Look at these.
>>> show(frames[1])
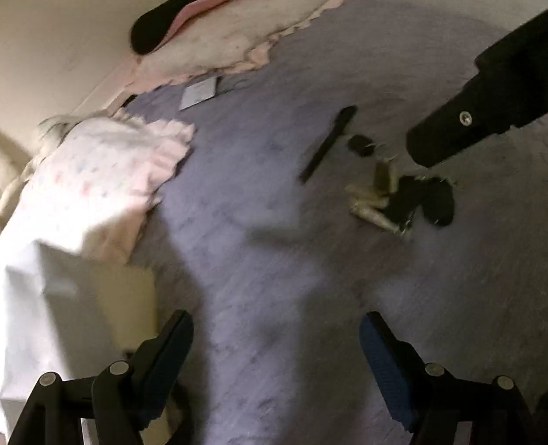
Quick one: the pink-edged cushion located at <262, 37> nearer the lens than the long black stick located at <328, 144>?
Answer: nope
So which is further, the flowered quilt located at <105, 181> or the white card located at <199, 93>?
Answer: My answer is the white card.
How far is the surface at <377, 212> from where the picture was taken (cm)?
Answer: Estimated at 25 cm.
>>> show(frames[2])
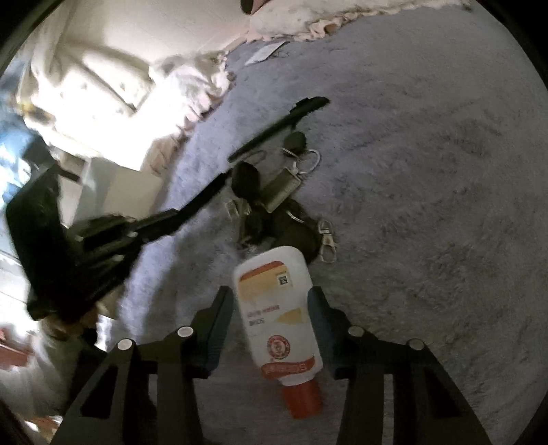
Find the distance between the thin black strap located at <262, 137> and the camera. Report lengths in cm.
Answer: Approximately 23 cm.
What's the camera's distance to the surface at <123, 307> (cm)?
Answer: Close to 35 cm.
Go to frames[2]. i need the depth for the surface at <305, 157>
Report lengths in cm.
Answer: Maybe 20 cm.
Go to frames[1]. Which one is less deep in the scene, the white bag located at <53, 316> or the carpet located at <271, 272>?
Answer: The white bag sits closer.
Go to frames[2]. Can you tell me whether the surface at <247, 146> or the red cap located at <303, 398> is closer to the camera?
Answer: The red cap located at <303, 398>, it seems.
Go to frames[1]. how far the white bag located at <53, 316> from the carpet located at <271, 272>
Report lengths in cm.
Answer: It's about 20 cm.
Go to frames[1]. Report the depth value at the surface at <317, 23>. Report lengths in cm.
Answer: It's about 52 cm away.
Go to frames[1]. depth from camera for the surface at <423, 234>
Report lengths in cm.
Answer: Looks like 23 cm.
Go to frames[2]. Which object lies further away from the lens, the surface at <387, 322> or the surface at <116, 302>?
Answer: My answer is the surface at <116, 302>.
